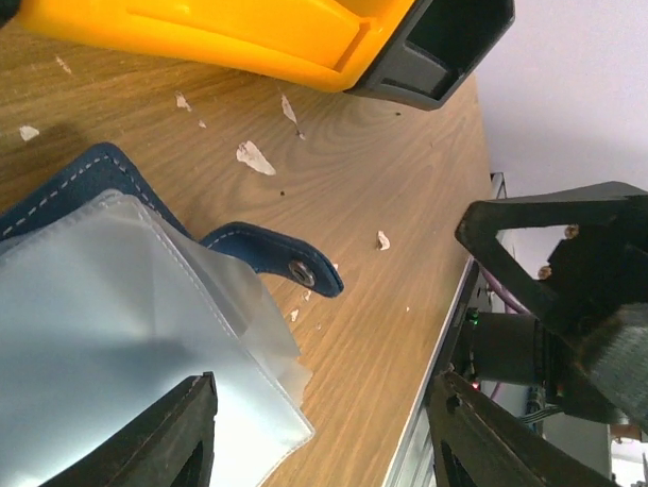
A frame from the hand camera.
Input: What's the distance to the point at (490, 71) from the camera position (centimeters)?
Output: 53 cm
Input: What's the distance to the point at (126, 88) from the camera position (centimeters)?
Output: 12 cm
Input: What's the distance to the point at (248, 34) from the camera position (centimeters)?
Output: 11 cm
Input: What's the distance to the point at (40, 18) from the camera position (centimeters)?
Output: 7 cm
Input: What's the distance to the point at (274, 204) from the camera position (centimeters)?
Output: 18 cm
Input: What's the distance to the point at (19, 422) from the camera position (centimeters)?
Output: 8 cm
